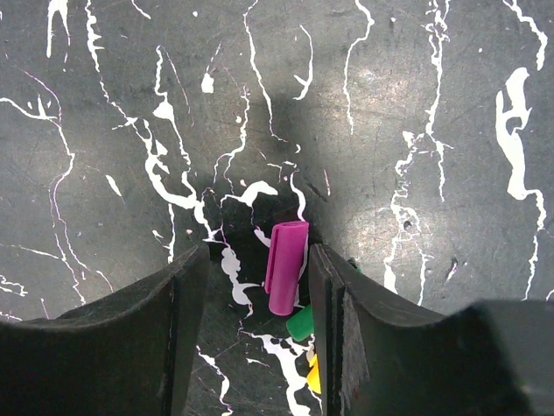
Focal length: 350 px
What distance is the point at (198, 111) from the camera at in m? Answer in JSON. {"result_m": 0.140}
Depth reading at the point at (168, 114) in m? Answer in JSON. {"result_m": 0.141}
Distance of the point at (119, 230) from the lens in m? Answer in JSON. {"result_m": 0.153}
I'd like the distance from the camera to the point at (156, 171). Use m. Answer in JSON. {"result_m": 0.146}
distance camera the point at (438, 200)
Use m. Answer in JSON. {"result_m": 0.145}
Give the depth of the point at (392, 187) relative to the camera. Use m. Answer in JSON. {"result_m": 0.145}
